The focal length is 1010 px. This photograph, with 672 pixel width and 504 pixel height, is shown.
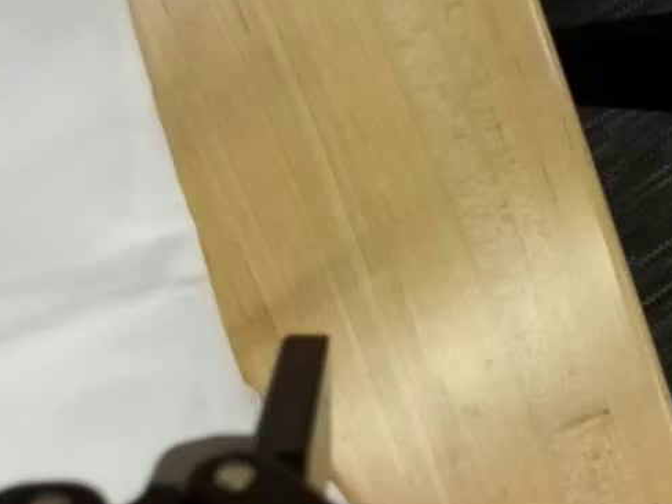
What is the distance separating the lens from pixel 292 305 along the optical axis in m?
0.34

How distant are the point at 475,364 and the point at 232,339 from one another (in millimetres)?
85

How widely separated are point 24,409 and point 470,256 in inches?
5.97

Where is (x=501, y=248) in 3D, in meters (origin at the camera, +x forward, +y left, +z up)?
(0.347, -0.058, 0.001)

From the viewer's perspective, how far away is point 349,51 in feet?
1.08

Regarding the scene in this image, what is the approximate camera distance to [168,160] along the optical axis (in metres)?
0.33

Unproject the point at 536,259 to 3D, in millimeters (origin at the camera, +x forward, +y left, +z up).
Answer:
(350, -71, -3)

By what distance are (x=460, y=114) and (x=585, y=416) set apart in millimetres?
119

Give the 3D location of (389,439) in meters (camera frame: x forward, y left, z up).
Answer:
(0.351, -0.019, -0.066)

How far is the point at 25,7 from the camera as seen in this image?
31.5cm

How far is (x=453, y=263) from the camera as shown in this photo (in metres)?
0.35

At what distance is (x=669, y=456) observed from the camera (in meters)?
0.37

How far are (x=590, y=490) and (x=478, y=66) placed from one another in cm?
16.0

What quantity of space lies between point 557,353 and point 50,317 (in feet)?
0.56

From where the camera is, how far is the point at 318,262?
1.113ft

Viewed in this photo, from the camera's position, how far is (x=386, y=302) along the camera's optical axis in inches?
13.55

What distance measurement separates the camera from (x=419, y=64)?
1.098 ft

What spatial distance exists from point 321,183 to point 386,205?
2.3 centimetres
